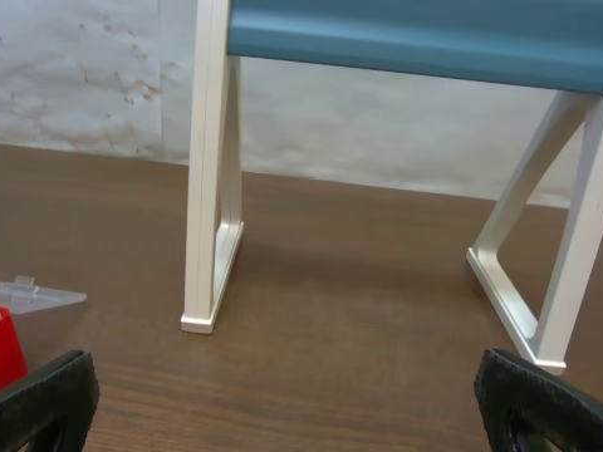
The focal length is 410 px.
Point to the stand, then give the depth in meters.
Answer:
(202, 214), 0.307 meters

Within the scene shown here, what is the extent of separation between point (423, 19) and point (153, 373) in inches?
12.32

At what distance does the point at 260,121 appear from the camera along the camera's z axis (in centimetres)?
60.0

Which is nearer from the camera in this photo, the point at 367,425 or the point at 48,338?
the point at 367,425

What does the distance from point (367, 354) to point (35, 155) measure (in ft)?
1.856

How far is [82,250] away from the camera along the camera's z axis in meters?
0.415

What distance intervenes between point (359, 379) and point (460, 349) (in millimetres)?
101

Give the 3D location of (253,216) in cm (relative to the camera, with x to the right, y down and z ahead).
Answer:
(-6.1, -1.2, 51.4)

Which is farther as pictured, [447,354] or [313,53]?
[447,354]

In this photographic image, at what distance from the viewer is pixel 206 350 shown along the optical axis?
0.323 metres

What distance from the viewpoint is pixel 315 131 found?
0.603m

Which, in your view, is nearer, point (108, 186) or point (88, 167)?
point (108, 186)

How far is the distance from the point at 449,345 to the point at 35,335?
1.117 ft

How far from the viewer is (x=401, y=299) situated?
40.7 centimetres

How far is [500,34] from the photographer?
278mm

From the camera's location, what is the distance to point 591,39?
0.277 meters

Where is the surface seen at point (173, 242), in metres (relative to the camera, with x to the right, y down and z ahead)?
(-0.140, 0.019, 0.444)

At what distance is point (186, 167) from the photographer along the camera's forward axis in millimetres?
618
